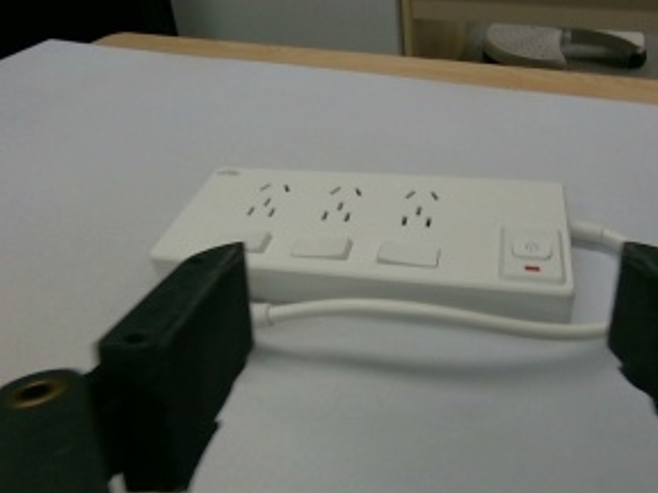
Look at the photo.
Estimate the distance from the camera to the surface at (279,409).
Roughly 21.5 cm.

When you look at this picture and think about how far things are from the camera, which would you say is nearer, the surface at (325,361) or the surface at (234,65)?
Closer: the surface at (325,361)

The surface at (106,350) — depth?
Its depth is about 6.7 cm.

